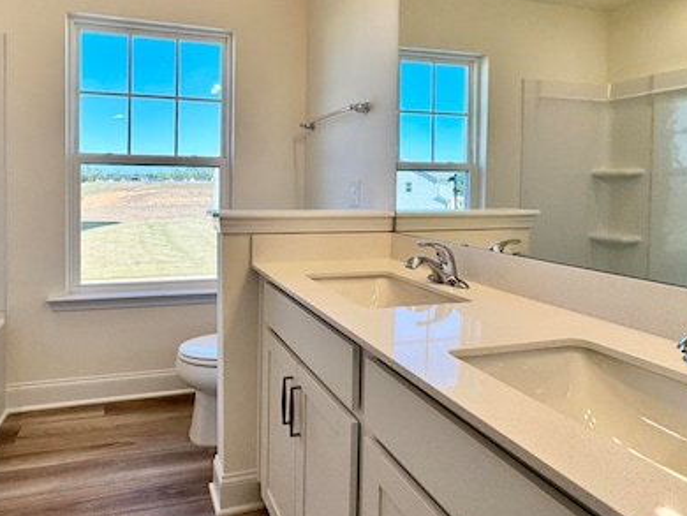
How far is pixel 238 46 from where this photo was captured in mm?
2268

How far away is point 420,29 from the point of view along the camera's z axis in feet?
5.25

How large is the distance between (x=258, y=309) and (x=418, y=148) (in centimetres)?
86

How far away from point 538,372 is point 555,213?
0.50 meters

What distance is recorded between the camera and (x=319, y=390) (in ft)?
3.59

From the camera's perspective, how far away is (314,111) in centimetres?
241

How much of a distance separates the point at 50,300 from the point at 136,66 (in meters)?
1.32

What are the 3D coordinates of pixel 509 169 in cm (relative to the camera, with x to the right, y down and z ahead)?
(48, -28, 142)

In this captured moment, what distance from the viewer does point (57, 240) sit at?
202cm

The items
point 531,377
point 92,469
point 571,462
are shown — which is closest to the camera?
point 571,462

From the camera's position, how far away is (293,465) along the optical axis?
1.27 metres

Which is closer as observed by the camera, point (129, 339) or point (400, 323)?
point (400, 323)

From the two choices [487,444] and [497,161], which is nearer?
[487,444]

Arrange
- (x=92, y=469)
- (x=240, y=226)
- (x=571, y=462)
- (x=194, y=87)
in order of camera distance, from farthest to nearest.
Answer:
(x=194, y=87) > (x=92, y=469) > (x=240, y=226) > (x=571, y=462)

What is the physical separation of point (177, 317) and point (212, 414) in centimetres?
62

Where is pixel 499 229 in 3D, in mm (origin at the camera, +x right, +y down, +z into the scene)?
(451, -102, 1461)

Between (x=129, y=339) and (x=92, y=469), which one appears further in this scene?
(x=129, y=339)

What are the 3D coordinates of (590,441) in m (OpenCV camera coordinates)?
(0.27, 0.20, 0.61)

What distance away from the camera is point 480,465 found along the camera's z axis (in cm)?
66

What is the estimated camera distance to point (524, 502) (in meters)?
0.60

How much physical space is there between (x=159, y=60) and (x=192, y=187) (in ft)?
2.38

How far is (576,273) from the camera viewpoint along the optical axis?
1.20m

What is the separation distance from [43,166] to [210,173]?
0.87 m
